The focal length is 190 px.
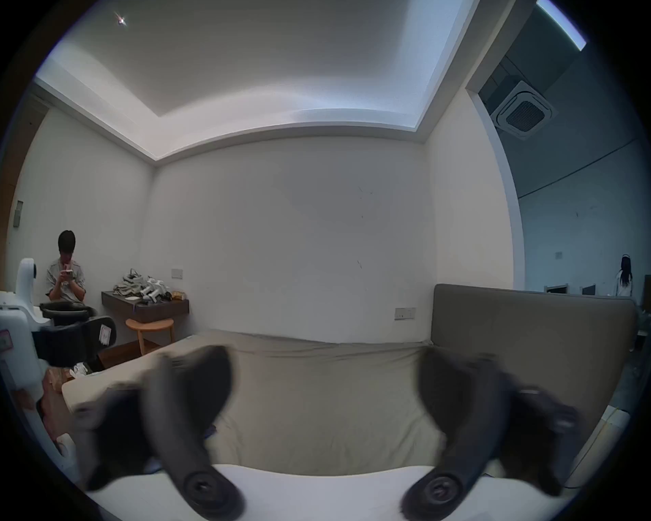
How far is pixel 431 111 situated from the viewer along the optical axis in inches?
43.14

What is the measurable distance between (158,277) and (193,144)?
150.8 centimetres

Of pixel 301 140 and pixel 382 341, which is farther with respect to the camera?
pixel 301 140

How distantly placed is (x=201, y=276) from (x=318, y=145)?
1648 millimetres

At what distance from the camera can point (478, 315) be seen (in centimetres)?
82.1

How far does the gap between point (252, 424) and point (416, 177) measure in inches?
79.78

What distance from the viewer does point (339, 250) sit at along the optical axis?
1528 mm

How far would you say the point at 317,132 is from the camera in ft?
5.08

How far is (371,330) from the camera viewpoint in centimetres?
146.5

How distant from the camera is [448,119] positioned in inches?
40.90

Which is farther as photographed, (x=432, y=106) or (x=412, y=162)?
(x=412, y=162)

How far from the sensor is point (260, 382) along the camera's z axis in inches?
32.45

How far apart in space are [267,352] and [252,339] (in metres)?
0.28

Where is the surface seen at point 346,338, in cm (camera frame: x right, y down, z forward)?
(16.9, 63.2, 147.0)

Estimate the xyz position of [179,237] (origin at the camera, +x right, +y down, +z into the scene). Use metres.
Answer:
(-1.502, -0.234, 1.622)

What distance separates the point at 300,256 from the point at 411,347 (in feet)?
3.74

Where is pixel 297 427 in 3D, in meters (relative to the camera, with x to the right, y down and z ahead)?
(-0.103, 0.617, 0.532)

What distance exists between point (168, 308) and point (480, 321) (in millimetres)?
2267

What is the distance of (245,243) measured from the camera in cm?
157.2

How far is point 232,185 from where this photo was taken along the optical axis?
1619 mm

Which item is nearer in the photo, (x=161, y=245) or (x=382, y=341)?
(x=382, y=341)
